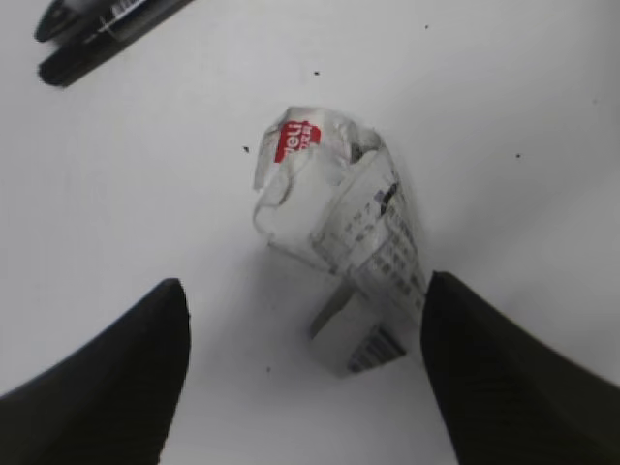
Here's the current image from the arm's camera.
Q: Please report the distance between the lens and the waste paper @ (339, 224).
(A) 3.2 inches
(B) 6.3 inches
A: (B) 6.3 inches
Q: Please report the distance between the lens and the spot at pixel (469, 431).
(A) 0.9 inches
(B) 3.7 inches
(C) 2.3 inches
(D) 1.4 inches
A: (B) 3.7 inches
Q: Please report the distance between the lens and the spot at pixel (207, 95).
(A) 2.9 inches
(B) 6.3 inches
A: (B) 6.3 inches
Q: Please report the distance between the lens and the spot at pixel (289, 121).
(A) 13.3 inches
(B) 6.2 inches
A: (B) 6.2 inches
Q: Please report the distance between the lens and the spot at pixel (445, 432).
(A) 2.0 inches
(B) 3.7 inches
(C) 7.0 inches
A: (C) 7.0 inches
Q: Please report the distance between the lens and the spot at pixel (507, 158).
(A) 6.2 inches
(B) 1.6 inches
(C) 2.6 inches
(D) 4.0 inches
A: (A) 6.2 inches
